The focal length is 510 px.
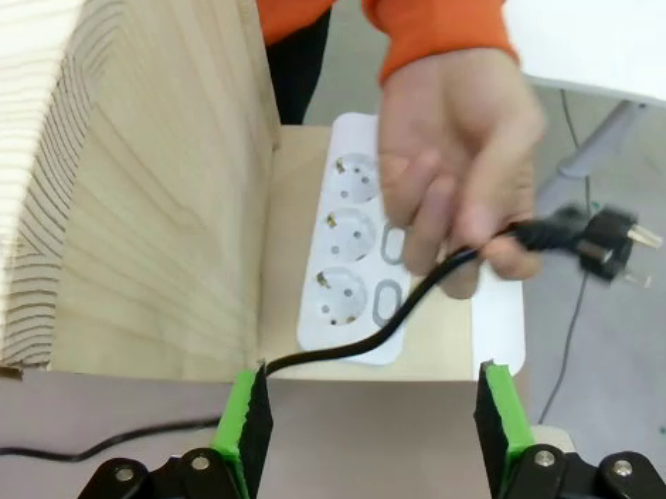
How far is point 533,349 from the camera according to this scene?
1282mm

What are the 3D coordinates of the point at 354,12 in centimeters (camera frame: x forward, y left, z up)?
(166.0, -6.9, 82.7)

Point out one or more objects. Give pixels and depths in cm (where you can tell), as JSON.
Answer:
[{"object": "white power strip", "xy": [359, 244], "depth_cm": 34.3}, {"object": "round black plug", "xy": [605, 244]}, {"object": "cable", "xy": [432, 278]}]

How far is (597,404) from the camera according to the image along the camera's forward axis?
4.055 ft

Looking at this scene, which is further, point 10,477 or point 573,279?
point 573,279

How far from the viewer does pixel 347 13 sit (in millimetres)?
1659

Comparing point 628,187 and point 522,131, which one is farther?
point 628,187

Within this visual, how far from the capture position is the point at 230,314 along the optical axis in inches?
10.78

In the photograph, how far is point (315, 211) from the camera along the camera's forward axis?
0.392 meters

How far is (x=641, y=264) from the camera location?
4.390 feet

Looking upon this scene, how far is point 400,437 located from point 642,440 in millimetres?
1220

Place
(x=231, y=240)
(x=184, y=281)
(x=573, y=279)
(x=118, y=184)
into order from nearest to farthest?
(x=118, y=184) → (x=184, y=281) → (x=231, y=240) → (x=573, y=279)

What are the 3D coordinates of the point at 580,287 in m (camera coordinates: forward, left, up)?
(1.324, -0.692, -0.106)

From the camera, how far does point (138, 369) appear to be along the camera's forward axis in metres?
0.145

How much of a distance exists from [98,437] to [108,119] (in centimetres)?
36.5

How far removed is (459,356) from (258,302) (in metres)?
0.150

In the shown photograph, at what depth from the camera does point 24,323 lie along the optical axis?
0.085 m

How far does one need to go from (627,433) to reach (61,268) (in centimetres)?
150.7
